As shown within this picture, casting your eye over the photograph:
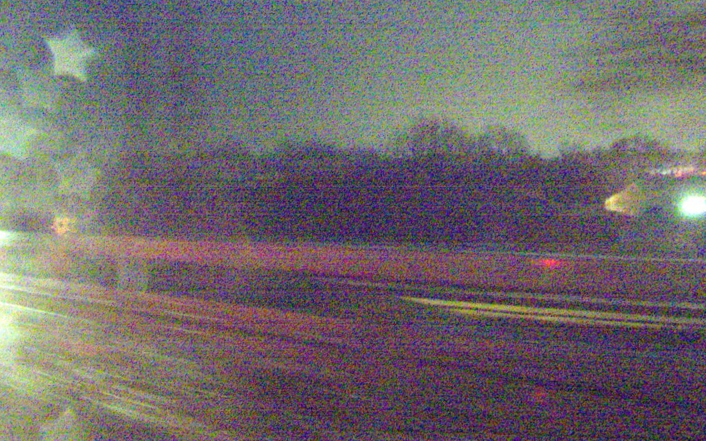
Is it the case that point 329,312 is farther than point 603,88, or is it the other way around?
point 329,312

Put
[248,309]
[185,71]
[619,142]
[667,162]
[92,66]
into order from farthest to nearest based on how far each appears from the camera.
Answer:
[185,71] > [248,309] > [619,142] > [667,162] > [92,66]

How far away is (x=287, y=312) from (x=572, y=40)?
879 centimetres

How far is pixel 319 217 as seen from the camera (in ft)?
241

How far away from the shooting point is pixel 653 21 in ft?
24.2

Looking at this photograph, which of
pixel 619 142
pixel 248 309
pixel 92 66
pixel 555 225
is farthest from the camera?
pixel 555 225

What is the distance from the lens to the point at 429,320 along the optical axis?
16.9m

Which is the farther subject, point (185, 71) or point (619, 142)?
point (185, 71)

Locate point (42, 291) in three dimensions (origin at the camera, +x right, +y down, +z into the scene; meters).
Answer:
(-8.10, 1.81, 16.52)

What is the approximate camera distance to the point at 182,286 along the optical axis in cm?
1745

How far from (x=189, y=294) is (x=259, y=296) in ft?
5.71

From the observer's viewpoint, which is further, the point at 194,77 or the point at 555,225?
the point at 555,225

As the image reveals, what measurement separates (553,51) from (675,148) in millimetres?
1755

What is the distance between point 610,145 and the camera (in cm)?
974

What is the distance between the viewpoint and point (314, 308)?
15.9 meters

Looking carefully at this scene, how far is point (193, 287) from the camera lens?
17.4m

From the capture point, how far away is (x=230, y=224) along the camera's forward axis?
237 ft

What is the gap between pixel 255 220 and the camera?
235 ft

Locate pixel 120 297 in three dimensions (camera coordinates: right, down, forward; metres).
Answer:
(-5.81, 1.87, 16.00)

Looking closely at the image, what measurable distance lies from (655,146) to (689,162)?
7.99 ft

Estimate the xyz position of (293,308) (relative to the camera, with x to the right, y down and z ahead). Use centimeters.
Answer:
(-144, 200, 1546)

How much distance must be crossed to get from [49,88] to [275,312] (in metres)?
12.5

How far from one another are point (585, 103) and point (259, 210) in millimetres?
64883
